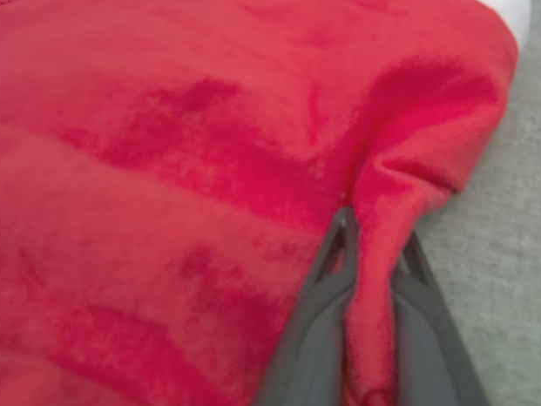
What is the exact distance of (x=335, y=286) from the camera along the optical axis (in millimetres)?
81

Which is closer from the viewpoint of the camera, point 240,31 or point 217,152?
point 217,152

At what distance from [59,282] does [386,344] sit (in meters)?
0.073

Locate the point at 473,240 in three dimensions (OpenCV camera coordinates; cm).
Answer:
(4.9, 0.9, 9.7)

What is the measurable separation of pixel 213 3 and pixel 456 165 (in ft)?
0.313

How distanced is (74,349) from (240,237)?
0.040 meters

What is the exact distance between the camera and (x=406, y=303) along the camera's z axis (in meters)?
0.073

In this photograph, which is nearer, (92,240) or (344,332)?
(344,332)

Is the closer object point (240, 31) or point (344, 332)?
point (344, 332)

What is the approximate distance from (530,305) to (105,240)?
0.310 ft

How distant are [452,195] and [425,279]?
0.036m

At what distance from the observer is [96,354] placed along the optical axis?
9.9 cm

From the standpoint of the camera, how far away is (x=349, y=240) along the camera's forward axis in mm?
89

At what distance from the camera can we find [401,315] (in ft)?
0.238

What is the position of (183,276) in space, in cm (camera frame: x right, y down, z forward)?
(-1.8, 1.5, 9.7)

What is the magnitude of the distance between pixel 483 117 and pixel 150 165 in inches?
3.31

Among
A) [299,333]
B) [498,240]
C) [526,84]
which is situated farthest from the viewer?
[526,84]

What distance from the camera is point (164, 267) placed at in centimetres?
9.9

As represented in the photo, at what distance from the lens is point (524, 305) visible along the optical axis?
0.278 ft

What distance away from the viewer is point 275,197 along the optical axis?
10.7 centimetres

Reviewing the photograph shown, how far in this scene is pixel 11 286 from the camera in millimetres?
108

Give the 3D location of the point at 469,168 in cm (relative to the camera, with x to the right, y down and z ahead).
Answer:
(4.9, -0.9, 9.8)

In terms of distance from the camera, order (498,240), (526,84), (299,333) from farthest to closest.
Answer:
(526,84) > (498,240) > (299,333)
